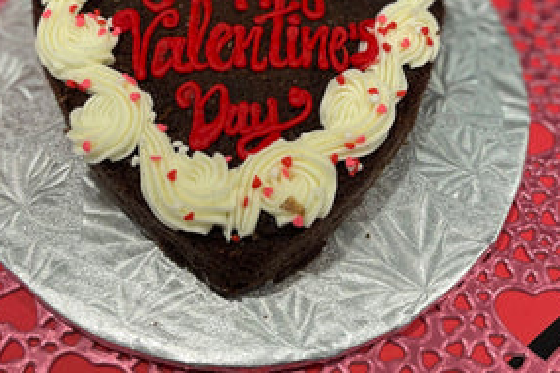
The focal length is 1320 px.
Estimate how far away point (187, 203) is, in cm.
47.0
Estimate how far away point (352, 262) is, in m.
0.501
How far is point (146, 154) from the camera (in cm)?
48.2
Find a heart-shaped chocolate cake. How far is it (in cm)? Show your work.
Position in the image: (240, 61)
Endpoints: (52, 85), (437, 42)
Size in pixels = √((437 - 52)² + (85 - 42)²) = 387 px
Actual size ≈ 15.0 cm
Distance = focal length · actual size / size in pixels = 1320 · 15.0 / 387 = 51.2 cm
